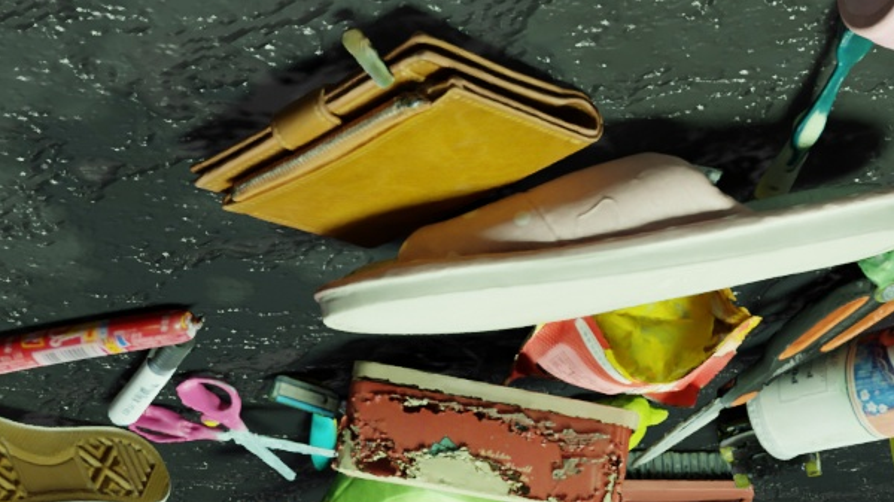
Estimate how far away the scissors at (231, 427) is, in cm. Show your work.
Opposite edges: (150, 405), (332, 455)
Real span across the line of sight: about 11.7 cm
Apparent span = sqrt((332 - 150)^2 + (455 - 405)^2) = 189 px
Focal length: about 1370 px
Distance from the camera = focal length * real span / apparent span = 1370 * 11.7 / 189 = 84.8 cm
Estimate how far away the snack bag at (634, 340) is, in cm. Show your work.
Opposite edges: (508, 377), (749, 333)
Real span across the line of sight: about 13.9 cm
Apparent span = sqrt((749 - 508)^2 + (377 - 333)^2) = 245 px
Distance from the camera = focal length * real span / apparent span = 1370 * 13.9 / 245 = 77.7 cm
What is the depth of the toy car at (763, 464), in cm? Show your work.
Opposite edges: (719, 453), (820, 453)
Real span across the line of sight: about 7.7 cm
Apparent span = 820 - 719 = 101 px
Distance from the camera = focal length * real span / apparent span = 1370 * 7.7 / 101 = 104.4 cm
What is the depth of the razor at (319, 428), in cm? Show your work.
Opposite edges: (274, 379), (329, 465)
Real span across the line of sight: about 6.5 cm
Apparent span = sqrt((329 - 274)^2 + (465 - 379)^2) = 102 px
Distance from the camera = focal length * real span / apparent span = 1370 * 6.5 / 102 = 87.3 cm
